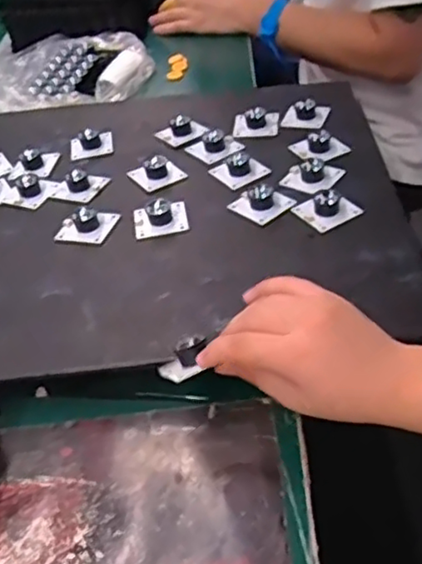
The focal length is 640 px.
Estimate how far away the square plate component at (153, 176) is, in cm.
60.0
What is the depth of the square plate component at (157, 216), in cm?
54.5
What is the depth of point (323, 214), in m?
0.522
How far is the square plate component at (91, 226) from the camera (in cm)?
54.8
